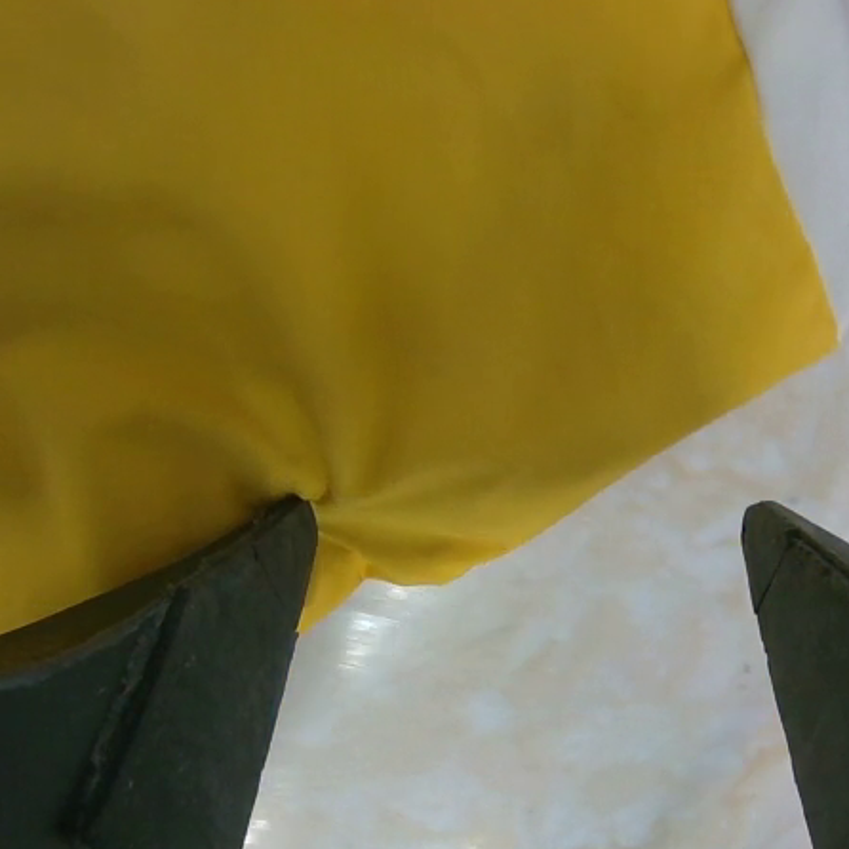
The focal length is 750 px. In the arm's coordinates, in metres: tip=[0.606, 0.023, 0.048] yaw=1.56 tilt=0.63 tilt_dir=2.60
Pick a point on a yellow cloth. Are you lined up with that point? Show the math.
Yellow cloth: at (406, 248)
Where the gripper would land if lowered straight down: (522, 513)
Error right in the image ~ -0.021 m
Error up in the image ~ 0.054 m
Image right, in the arm's axes = (cos(yaw), sin(yaw)) = (cos(1.56), sin(1.56)) = (0.011, 1.000)
Image up, in the arm's axes = (-sin(yaw), cos(yaw)) = (-1.000, 0.011)
Move = error right * image right + error up * image up = -0.021 * (0.011, 1.000) + 0.054 * (-1.000, 0.011) = (-0.054, -0.020) m
Target = tip + move = (0.606, 0.023) + (-0.054, -0.020) = (0.552, 0.003) m
Distance to move = sqrt((-0.054)**2 + (-0.020)**2) = 0.058 m
Lined up (within 0.02 m)? 0.058 >= 0.02, so no
